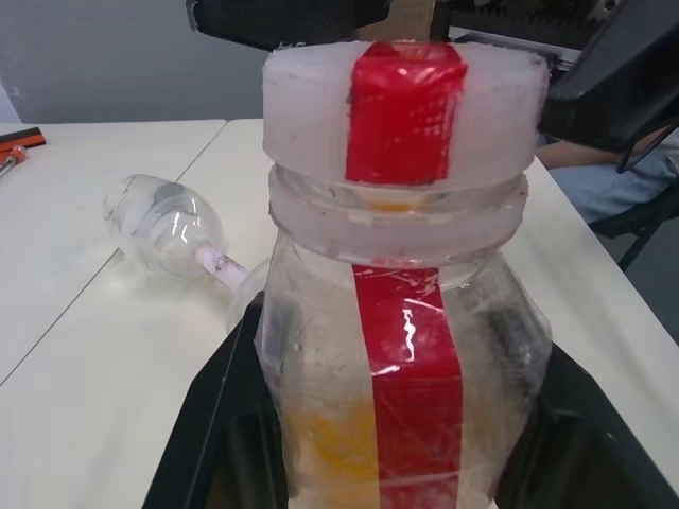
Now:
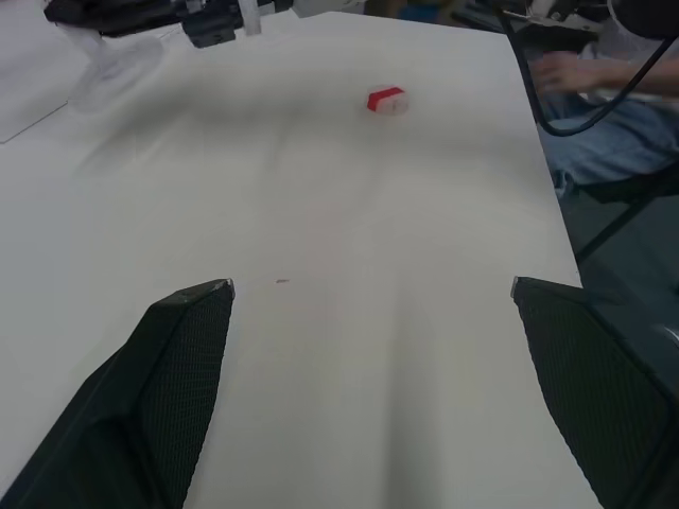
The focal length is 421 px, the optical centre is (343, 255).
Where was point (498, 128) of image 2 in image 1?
[537, 218]
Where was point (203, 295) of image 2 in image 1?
on the gripper
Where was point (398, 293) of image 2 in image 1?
hidden
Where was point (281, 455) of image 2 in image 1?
out of view
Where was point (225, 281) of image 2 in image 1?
on the gripper
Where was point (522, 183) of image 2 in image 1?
[589, 279]
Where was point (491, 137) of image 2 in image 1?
[535, 229]
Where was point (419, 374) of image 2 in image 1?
out of view
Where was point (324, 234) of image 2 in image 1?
hidden
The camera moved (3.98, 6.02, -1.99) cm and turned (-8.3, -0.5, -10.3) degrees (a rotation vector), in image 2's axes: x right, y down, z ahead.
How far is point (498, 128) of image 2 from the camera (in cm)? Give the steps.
Match in image 1: (537, 218)
Lens distortion: small
With the camera's turn undone = (537, 218) rotated by (8.3, 0.5, 10.3) degrees = (554, 192)
Disparity in y = 192 - 128 = 64 px
Pixels from centre = 192 - 255 = -63 px
Depth = (focal length · move down - pixels from centre · move ahead) / disparity = (421 · 6.02 - (-63) · (-1.99)) / 64 = (2534.42 - 125.37) / 64 = 2409.05 / 64 = 37.6 cm
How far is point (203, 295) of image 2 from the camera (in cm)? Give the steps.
Match in image 1: it moves with the camera, so can't triangulate
Depth ≈ 8.6 cm
